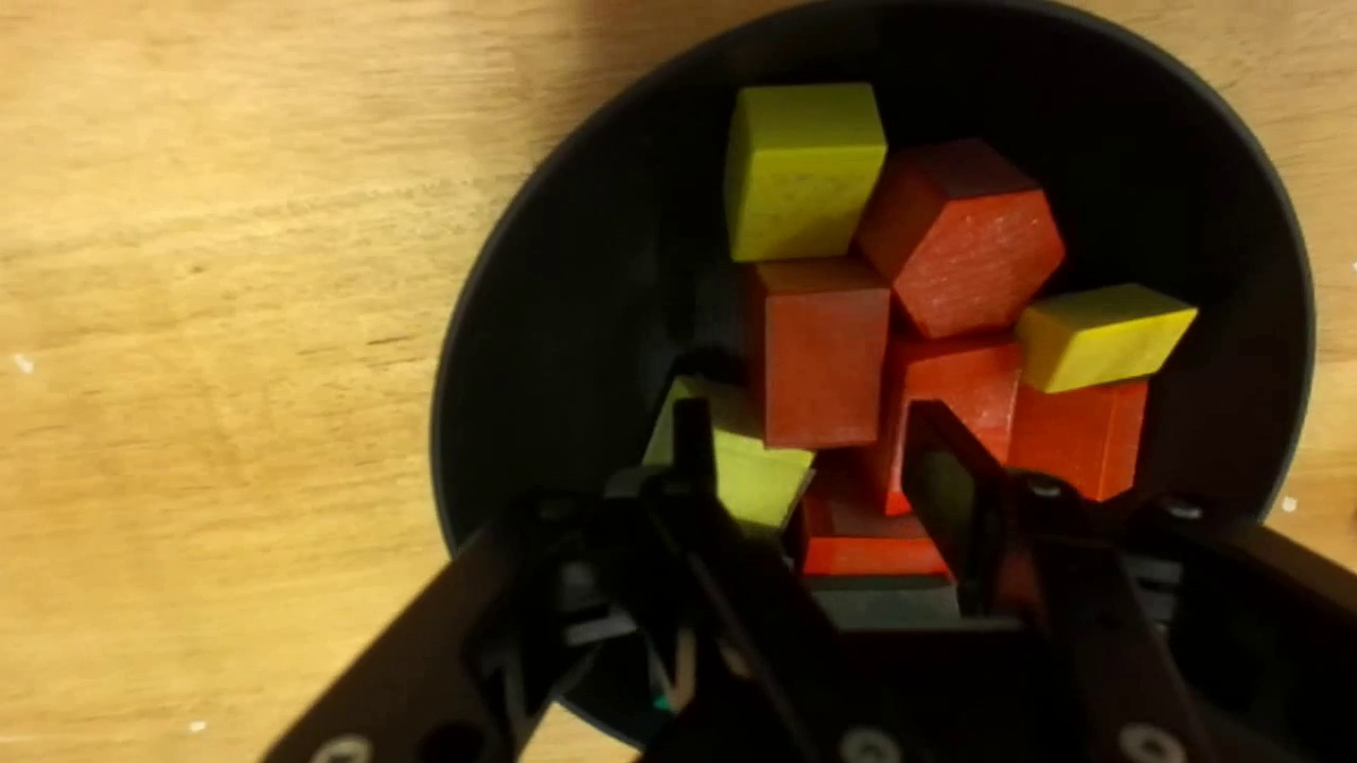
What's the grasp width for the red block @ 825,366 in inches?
1.1
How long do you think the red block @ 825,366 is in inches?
1.7
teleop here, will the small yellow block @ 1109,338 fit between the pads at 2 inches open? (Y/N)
Y
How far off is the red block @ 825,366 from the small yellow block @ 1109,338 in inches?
2.4
